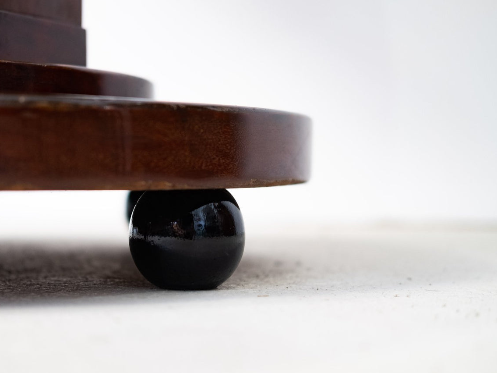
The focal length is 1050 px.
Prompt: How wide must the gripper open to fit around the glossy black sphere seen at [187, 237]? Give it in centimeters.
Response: 6.0 cm

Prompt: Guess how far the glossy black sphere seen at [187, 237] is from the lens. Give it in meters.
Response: 0.542 m

